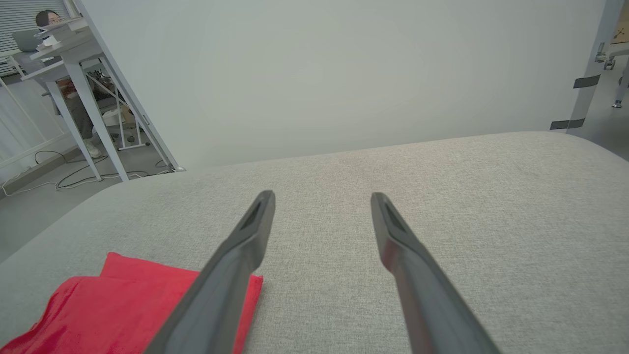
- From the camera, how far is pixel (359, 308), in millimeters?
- roughly 213 millimeters
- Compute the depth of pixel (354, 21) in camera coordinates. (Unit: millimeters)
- roughly 520 millimeters
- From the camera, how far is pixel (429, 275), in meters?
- roughly 0.068 meters
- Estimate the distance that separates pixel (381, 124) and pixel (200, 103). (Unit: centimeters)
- roughly 54.6 centimeters
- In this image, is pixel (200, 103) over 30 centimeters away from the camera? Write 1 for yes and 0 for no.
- 1
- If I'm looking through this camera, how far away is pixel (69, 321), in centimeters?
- roughly 22.6 centimeters
